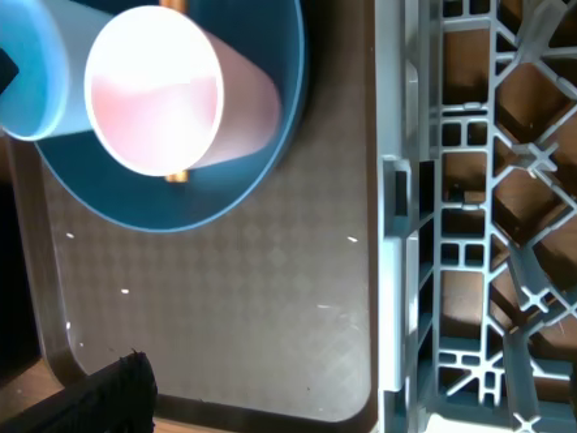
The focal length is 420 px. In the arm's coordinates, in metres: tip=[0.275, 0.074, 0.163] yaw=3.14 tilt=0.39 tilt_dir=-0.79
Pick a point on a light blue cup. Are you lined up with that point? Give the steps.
Light blue cup: at (46, 30)
Spot straight below the gripper: (409, 290)
Gap right in the picture ~ -0.180 m
Gap up in the picture ~ 0.114 m
Picture right, in the arm's axes = (cos(yaw), sin(yaw)) = (cos(3.14), sin(3.14)) = (-1.000, 0.002)
Picture up, in the arm's axes = (-sin(yaw), cos(yaw)) = (-0.002, -1.000)
Move = gap right * picture right + gap up * picture up = -0.180 * (-1.000, 0.002) + 0.114 * (-0.002, -1.000) = (0.180, -0.114) m
Goal = tip + move = (0.275, 0.074) + (0.180, -0.114) = (0.455, -0.040) m
Length of the move = sqrt(0.180**2 + (-0.114)**2) = 0.213 m
Lined up (within 0.02 m)? 0.213 >= 0.02, so no
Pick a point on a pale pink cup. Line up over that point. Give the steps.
Pale pink cup: at (181, 99)
Spot straight below the gripper: (409, 290)
Gap right in the picture ~ -0.144 m
Gap up in the picture ~ 0.088 m
Picture right, in the arm's axes = (cos(yaw), sin(yaw)) = (cos(3.14), sin(3.14)) = (-1.000, 0.002)
Picture up, in the arm's axes = (-sin(yaw), cos(yaw)) = (-0.002, -1.000)
Move = gap right * picture right + gap up * picture up = -0.144 * (-1.000, 0.002) + 0.088 * (-0.002, -1.000) = (0.144, -0.088) m
Goal = tip + move = (0.275, 0.074) + (0.144, -0.088) = (0.419, -0.014) m
Length of the move = sqrt(0.144**2 + (-0.088)**2) = 0.169 m
Already lined up (within 0.02 m)? 0.169 >= 0.02, so no
